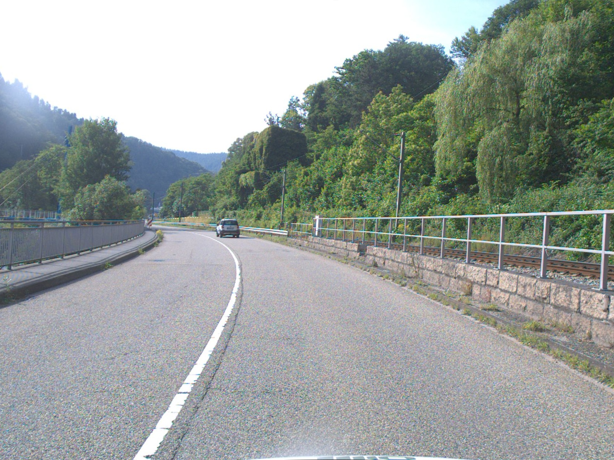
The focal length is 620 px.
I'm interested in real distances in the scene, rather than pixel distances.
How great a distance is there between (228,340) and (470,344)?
3186 millimetres

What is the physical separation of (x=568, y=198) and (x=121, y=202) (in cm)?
5807

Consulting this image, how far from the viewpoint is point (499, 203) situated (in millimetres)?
34816

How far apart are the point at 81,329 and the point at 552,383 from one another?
6.52 meters

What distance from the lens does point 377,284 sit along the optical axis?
15.9 meters

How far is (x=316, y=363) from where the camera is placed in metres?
6.99

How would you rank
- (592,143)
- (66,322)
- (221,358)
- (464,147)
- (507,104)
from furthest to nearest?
(464,147) → (507,104) → (592,143) → (66,322) → (221,358)

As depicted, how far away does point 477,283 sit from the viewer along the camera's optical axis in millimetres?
12718

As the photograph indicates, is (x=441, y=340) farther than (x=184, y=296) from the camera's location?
No

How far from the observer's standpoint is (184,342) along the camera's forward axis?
822 cm

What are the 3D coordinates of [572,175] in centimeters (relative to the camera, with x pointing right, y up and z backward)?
(1243, 243, -2850)

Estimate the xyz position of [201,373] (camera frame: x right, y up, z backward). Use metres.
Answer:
(-1.10, -1.42, -6.51)

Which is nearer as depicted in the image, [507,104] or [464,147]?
[507,104]

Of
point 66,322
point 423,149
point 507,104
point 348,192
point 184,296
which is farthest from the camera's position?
point 348,192

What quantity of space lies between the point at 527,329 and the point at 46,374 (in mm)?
6106

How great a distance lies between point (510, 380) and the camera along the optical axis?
622 centimetres

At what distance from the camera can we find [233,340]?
8.25 metres

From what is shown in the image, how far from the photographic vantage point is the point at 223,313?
1085 centimetres

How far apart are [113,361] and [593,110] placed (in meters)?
29.2

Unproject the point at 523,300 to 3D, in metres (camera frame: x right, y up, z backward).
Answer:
(3.67, -1.14, -10.37)

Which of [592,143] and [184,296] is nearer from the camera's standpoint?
[184,296]

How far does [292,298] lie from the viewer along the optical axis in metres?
13.0

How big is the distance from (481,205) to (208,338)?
29.3 metres
